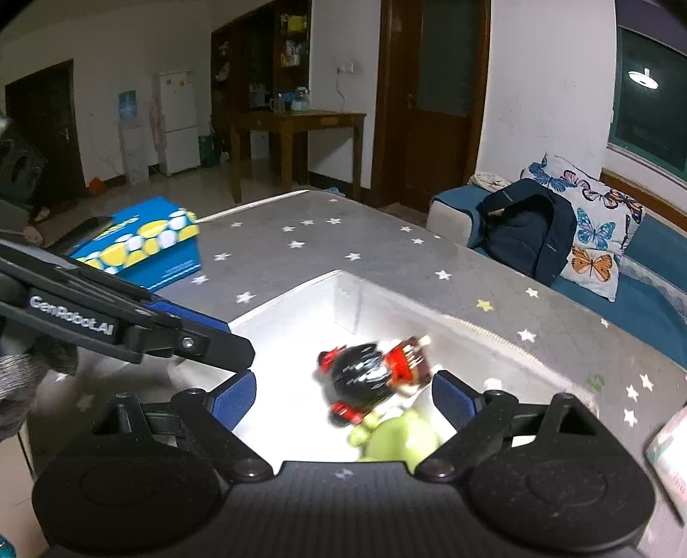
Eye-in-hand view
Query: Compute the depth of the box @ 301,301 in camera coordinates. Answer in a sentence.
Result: It's about 30.0 cm away.
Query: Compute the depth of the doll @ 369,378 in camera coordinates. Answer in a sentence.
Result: It's about 24.0 cm away.
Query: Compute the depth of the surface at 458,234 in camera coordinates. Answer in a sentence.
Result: It's about 118.2 cm away.
